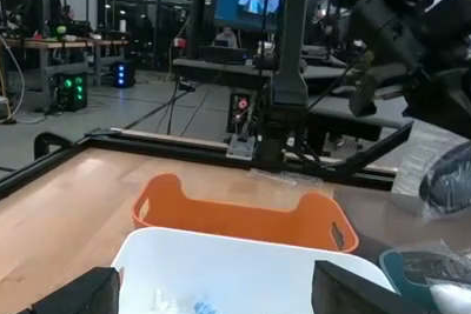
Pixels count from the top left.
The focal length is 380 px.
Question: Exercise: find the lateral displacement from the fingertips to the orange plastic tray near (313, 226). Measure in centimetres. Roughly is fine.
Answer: The left-right offset of the orange plastic tray with respect to the end effector is 14 cm right.

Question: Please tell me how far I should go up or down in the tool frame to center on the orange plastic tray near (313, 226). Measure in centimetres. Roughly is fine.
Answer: The gripper's vertical error to the orange plastic tray near (313, 226), expressed in its own frame, is 11 cm down.

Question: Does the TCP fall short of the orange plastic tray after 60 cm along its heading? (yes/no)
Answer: no

